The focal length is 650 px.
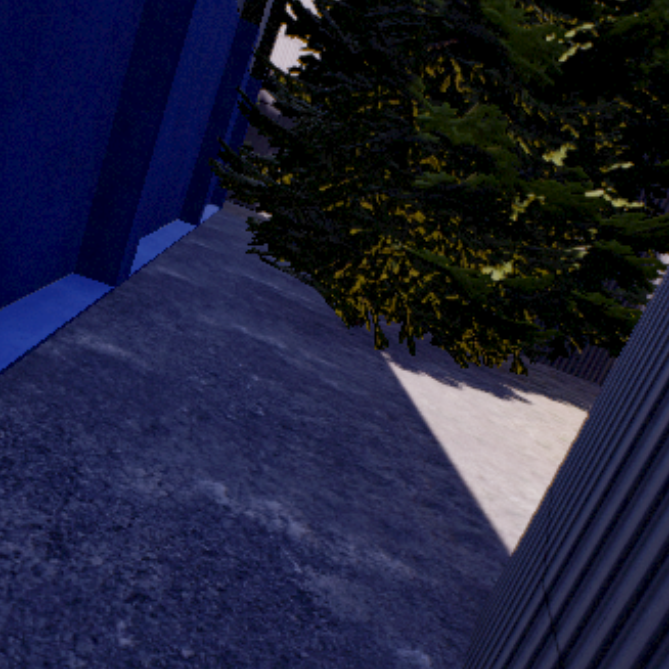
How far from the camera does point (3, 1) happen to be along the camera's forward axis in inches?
160

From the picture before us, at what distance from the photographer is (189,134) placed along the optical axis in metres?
14.3

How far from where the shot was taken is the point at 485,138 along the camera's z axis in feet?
30.9

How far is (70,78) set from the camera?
571 centimetres

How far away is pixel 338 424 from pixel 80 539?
3.52 m

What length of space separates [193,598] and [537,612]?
1.60m

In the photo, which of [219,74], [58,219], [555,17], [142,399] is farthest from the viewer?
[219,74]

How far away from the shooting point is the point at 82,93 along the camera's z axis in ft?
20.2

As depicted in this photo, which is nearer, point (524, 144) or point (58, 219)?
point (58, 219)

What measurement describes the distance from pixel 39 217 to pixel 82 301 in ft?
3.75

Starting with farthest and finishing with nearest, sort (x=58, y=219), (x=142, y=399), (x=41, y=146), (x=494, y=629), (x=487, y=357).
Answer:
1. (x=487, y=357)
2. (x=58, y=219)
3. (x=41, y=146)
4. (x=142, y=399)
5. (x=494, y=629)

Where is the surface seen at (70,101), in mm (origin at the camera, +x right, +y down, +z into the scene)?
(-2338, -2015, 5882)

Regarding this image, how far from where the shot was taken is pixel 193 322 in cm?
801

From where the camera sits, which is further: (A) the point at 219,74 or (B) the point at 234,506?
(A) the point at 219,74

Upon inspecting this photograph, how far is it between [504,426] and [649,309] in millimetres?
5951

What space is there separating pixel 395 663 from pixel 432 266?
26.7ft

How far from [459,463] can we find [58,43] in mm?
5115

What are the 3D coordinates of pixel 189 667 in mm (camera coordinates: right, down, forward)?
(-604, 1384, 2540)

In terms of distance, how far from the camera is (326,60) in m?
11.4

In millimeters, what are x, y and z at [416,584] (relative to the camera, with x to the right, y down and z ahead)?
(499, 1557, 3939)

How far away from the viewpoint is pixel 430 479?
19.2 feet

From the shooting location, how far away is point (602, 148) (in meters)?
13.8

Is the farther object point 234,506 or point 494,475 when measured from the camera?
point 494,475
